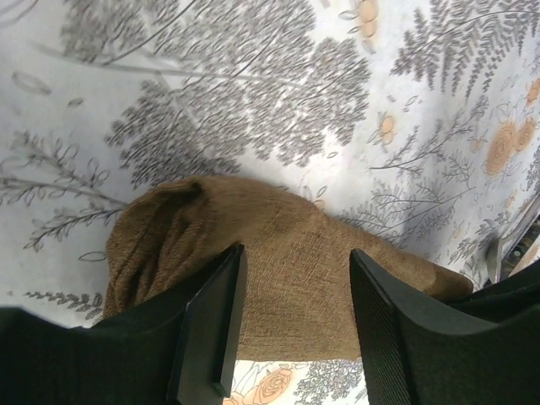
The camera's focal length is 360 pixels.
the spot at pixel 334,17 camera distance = 0.153 m
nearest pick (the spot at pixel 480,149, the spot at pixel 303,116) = The spot at pixel 303,116
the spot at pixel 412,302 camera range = 0.083 m
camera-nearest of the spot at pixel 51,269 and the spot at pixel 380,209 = The spot at pixel 51,269
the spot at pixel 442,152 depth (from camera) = 0.236 m
